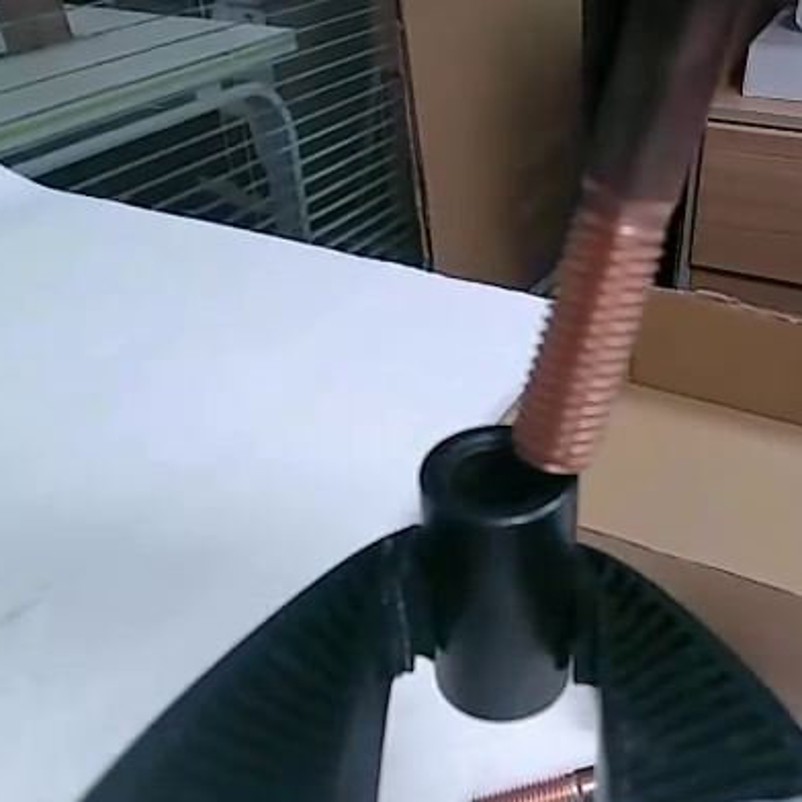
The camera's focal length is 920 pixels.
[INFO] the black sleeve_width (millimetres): 19
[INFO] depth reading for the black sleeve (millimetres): 113
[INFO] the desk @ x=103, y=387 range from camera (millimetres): 421
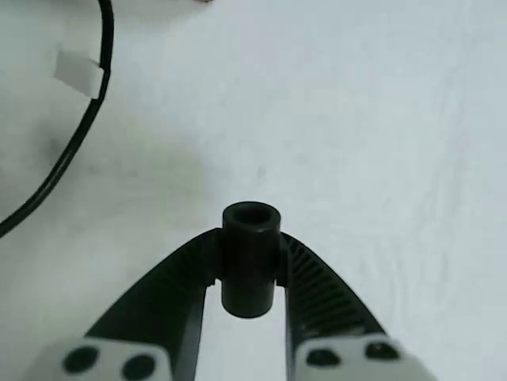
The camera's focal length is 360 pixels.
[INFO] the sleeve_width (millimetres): 21
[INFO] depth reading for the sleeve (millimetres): 115
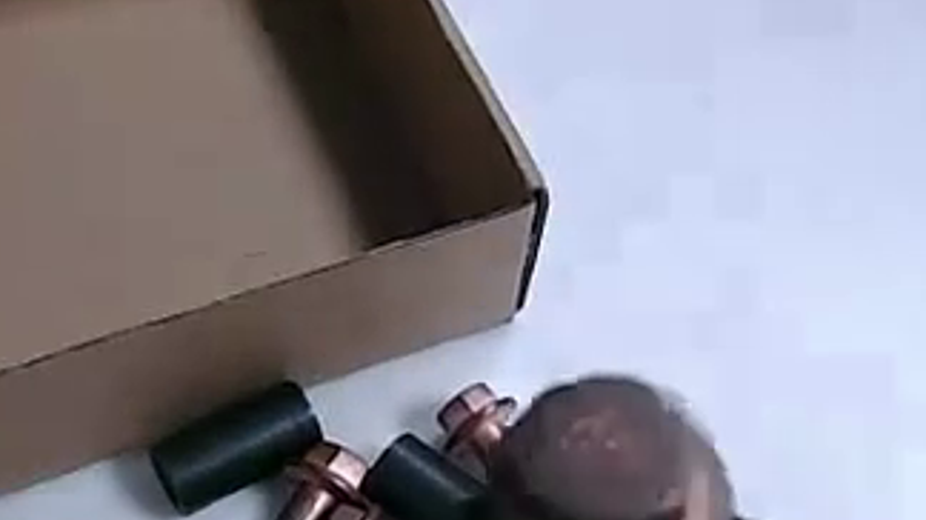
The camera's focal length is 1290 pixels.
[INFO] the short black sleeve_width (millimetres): 18
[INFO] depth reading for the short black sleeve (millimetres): 282
